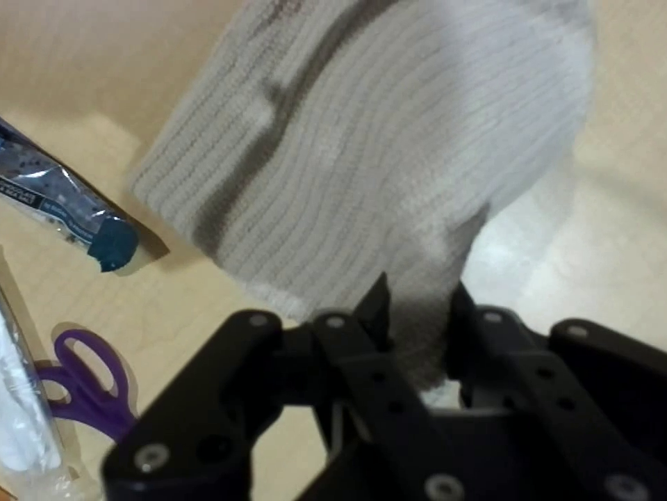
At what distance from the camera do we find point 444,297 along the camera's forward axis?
14.5cm

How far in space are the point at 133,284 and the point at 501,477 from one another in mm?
318

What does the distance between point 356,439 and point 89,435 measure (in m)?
0.360

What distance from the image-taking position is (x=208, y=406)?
0.095m

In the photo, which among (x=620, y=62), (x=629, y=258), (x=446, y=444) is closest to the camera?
(x=446, y=444)

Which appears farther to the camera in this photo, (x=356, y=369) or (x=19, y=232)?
(x=19, y=232)

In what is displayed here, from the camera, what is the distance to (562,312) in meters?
0.376

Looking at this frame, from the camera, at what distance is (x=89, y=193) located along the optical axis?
0.326 m

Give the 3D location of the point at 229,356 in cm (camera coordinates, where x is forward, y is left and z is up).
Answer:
(10.9, 2.2, -2.3)

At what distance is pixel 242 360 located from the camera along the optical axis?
108mm

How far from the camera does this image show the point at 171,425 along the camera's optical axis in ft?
0.295

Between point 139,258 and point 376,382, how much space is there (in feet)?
0.947

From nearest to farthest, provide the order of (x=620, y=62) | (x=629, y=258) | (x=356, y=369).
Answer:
(x=356, y=369)
(x=620, y=62)
(x=629, y=258)

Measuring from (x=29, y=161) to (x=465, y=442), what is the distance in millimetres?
330

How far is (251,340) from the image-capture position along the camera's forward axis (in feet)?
0.376

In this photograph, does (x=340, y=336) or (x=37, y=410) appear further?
(x=37, y=410)

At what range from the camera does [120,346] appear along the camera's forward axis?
36.5cm

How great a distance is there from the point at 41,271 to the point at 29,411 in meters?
0.104

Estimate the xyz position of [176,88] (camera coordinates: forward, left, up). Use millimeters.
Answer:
(319, 99, 102)

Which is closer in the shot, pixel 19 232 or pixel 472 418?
pixel 472 418

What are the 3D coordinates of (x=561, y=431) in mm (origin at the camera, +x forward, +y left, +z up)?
(83, -37, -29)

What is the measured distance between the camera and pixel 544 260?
36.5 centimetres

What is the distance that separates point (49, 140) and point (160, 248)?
9.7 centimetres
